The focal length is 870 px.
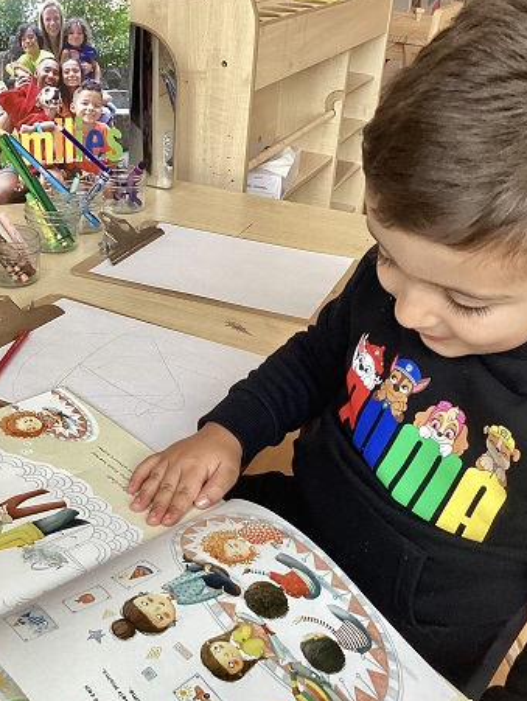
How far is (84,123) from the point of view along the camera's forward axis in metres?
1.18

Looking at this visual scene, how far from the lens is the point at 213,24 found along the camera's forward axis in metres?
1.27

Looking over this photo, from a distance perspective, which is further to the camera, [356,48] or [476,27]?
[356,48]

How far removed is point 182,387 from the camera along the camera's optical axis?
2.61 ft

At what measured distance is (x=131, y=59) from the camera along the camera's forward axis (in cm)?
122

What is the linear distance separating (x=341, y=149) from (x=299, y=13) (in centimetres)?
85

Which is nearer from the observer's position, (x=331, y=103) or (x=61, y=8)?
(x=61, y=8)

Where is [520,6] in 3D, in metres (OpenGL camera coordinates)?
(0.16, 0.22, -0.55)

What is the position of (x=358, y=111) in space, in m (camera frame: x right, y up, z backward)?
(0.25, 0.62, -2.26)

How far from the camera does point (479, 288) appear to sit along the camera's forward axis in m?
0.57

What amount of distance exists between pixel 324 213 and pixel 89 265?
375 mm

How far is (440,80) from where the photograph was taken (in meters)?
0.54

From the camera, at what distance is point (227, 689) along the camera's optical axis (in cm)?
53

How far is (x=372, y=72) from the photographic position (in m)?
2.15

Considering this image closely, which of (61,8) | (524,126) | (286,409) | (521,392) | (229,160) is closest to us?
(524,126)

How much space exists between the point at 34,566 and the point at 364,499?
0.98 feet

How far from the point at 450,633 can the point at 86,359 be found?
1.33 ft

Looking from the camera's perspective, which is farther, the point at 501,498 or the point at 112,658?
the point at 501,498

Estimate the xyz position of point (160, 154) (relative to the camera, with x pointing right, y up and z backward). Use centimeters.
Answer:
(-15, 29, -128)

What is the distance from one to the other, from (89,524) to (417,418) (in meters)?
0.28

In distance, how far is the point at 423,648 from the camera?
726 millimetres

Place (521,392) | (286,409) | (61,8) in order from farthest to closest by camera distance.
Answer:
(61,8) → (286,409) → (521,392)

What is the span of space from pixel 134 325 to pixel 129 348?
0.16ft
